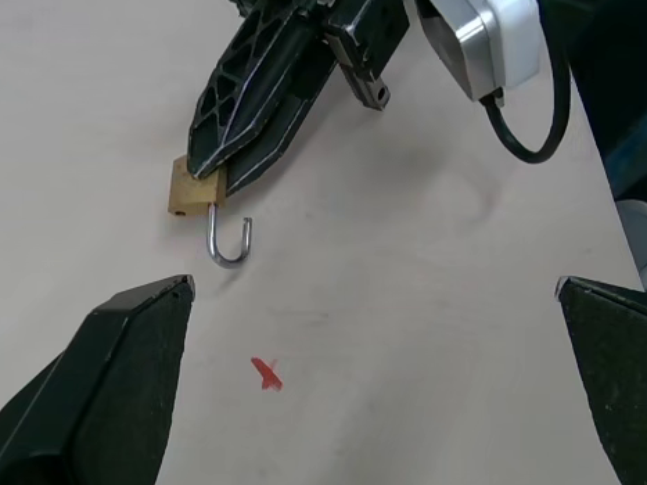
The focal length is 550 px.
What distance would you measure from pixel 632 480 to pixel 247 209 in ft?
0.60

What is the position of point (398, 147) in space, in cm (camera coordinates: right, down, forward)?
(3.6, -4.5, 26.2)

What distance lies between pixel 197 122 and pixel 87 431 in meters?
0.16

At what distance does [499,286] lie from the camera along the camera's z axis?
0.23 metres

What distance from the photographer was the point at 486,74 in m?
0.18

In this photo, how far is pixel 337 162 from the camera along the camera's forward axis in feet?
0.83

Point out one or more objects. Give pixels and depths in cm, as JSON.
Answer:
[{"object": "padlock", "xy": [193, 187], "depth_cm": 20.6}]

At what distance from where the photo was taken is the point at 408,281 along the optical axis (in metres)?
0.23

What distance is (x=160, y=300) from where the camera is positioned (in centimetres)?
8.6

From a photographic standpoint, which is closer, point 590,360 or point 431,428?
point 590,360

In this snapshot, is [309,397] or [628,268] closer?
[309,397]

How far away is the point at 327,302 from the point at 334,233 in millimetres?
33

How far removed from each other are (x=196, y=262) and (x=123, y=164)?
6.0 centimetres

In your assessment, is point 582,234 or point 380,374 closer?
point 380,374

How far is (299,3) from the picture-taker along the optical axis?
0.19 meters

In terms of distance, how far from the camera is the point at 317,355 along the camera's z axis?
0.20 m

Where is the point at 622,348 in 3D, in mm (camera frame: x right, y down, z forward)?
(45, 16, 81)

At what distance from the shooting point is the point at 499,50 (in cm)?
17.1
